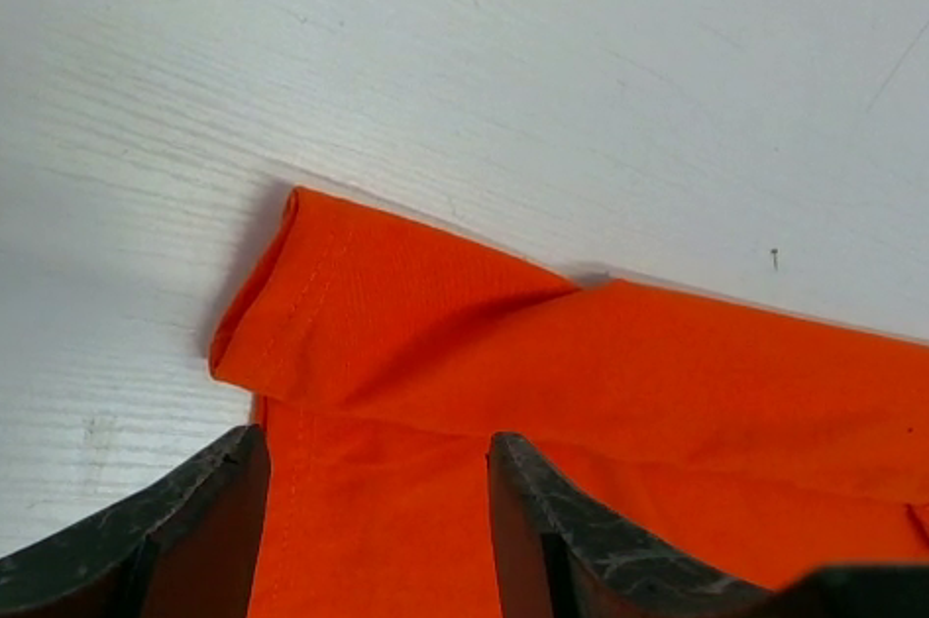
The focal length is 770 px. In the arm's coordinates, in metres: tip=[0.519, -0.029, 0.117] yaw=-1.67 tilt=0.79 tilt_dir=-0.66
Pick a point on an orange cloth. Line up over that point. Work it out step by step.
Orange cloth: at (784, 446)
Going straight down, the gripper lands at: (246, 355)
Offset right in the image ≈ 0.249 m
Offset up in the image ≈ -0.072 m
Image right, in the arm's axes = (cos(yaw), sin(yaw)) = (cos(-1.67), sin(-1.67)) = (-0.099, -0.995)
Image up, in the arm's axes = (-sin(yaw), cos(yaw)) = (0.995, -0.099)
Move = offset right × image right + offset up × image up = 0.249 × (-0.099, -0.995) + (-0.072) × (0.995, -0.099) = (-0.096, -0.241) m
Goal = tip + move = (0.519, -0.029) + (-0.096, -0.241) = (0.423, -0.270) m
Distance to move = √((-0.096)² + (-0.241)²) = 0.259 m
Lined up before moving (within 0.02 m)? 0.259 ≥ 0.02, so no
